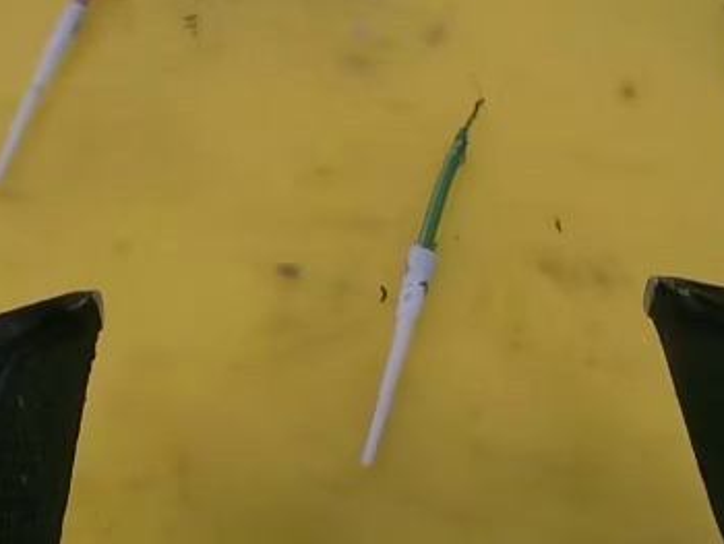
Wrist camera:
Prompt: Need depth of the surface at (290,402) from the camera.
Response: Approximately 15 centimetres.

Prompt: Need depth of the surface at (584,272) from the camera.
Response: Approximately 17 centimetres.

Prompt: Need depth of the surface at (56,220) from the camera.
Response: Approximately 15 centimetres.

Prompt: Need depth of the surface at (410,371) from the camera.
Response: Approximately 15 centimetres.

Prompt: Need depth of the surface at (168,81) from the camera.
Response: Approximately 17 centimetres.

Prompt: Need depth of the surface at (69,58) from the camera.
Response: Approximately 17 centimetres.

